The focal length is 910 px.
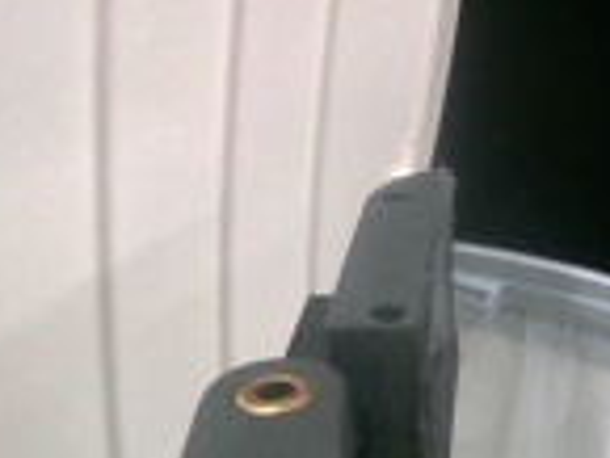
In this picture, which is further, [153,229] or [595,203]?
[595,203]

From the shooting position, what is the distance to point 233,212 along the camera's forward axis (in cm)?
18.4

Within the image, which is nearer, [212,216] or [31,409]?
[31,409]

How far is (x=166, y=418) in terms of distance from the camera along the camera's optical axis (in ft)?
0.61

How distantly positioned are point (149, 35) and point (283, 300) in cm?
8.5

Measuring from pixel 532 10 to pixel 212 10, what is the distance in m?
1.10

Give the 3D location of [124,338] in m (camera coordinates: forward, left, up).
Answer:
(0.166, 0.030, -0.019)

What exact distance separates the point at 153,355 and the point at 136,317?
1.1cm

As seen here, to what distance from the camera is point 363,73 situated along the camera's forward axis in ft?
0.68

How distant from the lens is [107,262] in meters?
0.15

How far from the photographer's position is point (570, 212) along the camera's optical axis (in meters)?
1.25

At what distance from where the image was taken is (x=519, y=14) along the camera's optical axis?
3.889 ft

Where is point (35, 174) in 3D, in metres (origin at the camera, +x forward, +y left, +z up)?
(0.134, 0.036, 0.008)

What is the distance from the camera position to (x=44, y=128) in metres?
0.13

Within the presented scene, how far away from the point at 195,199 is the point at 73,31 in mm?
48

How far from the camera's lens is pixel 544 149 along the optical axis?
123.7 centimetres

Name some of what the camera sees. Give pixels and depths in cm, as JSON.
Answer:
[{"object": "lid", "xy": [90, 107], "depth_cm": 13.9}, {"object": "liner", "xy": [574, 443], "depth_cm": 26.2}]
